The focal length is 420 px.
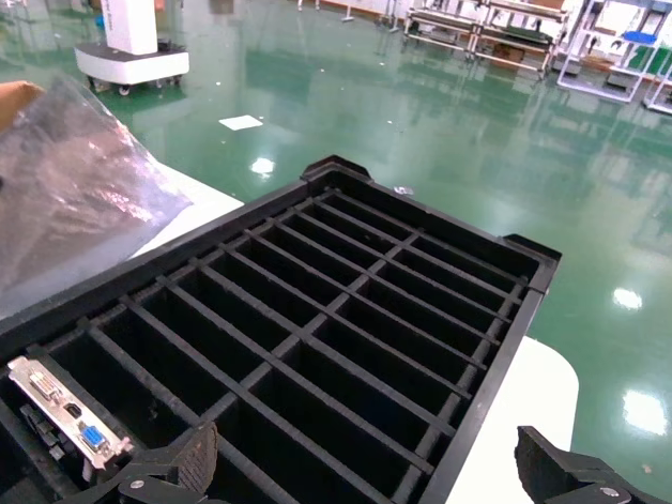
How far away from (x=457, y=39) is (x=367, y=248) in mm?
6492

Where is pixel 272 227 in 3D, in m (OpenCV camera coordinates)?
(-0.077, -0.030, 0.511)

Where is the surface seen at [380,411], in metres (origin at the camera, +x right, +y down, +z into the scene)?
(0.037, 0.133, 0.347)

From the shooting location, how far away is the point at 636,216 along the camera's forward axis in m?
2.764

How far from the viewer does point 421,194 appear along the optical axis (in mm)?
2499

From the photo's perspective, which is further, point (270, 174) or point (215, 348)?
point (270, 174)

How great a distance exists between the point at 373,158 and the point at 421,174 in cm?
33.1

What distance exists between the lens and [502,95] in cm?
467.9

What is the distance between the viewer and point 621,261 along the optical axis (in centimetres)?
227.4

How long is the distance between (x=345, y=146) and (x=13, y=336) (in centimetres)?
270.0

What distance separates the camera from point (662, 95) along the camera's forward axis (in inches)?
210.12

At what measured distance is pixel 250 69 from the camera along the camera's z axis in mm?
3985

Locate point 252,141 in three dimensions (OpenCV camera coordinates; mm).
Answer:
(-543, -714, 2726)

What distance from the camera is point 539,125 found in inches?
158.81

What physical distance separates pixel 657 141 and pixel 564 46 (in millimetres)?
2033

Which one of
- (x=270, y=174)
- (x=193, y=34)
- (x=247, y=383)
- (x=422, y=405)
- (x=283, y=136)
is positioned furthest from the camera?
(x=193, y=34)

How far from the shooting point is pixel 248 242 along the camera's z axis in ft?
1.593

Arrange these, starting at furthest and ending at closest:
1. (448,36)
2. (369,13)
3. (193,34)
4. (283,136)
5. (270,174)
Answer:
(369,13)
(448,36)
(193,34)
(283,136)
(270,174)

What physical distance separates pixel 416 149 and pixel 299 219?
268.0cm

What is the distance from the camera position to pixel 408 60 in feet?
17.131

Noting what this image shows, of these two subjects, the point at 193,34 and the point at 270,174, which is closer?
the point at 270,174

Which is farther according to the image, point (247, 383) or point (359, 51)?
point (359, 51)

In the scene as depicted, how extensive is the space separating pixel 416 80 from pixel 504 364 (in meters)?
4.697
